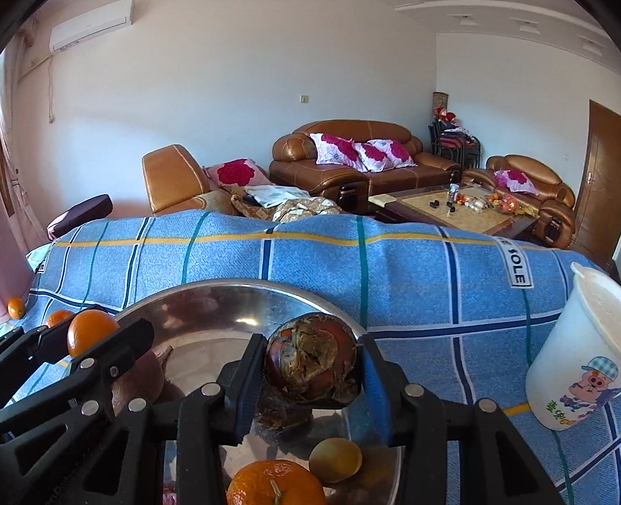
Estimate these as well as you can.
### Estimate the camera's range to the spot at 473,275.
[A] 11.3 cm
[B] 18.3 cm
[B] 18.3 cm

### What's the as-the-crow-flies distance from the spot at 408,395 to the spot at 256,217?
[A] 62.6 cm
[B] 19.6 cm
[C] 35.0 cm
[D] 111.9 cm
[D] 111.9 cm

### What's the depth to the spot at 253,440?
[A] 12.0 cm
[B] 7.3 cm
[A] 12.0 cm

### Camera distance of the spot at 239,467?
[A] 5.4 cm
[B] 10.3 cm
[B] 10.3 cm

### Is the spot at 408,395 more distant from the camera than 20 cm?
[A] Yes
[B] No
[B] No

